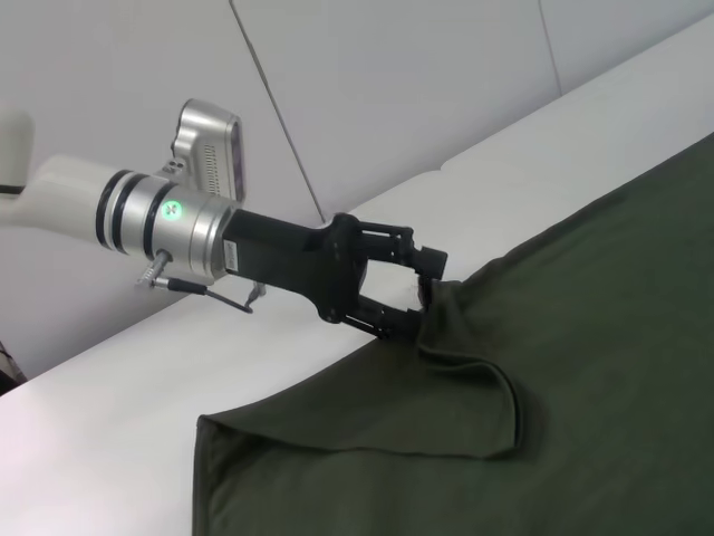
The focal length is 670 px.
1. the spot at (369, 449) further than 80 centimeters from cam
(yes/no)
no
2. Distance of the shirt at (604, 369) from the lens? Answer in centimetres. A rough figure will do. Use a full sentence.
In this image, the depth of the shirt at (604, 369) is roughly 40 centimeters.
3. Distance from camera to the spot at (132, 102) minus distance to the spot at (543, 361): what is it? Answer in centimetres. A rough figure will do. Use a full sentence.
The distance from the camera to the spot at (132, 102) minus the distance to the spot at (543, 361) comes out to 30 centimeters.
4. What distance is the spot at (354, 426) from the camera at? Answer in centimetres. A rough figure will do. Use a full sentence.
The spot at (354, 426) is at a depth of 44 centimeters.
